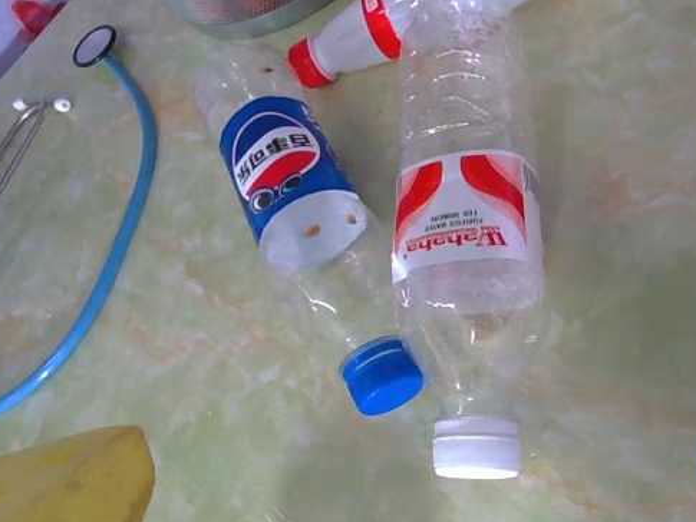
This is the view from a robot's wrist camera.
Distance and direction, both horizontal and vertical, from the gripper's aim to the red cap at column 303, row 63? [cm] 7.3 cm left / 2.0 cm up
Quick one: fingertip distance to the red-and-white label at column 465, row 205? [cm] 13.4 cm
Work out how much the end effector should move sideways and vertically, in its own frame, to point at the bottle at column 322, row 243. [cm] 4.3 cm left / 3.4 cm down
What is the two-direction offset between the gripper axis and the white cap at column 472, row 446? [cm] 1.8 cm right / 7.9 cm down
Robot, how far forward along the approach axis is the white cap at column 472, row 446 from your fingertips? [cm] 7.6 cm
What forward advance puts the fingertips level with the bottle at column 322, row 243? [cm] 14.7 cm
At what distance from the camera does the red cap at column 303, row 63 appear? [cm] 34.9 cm
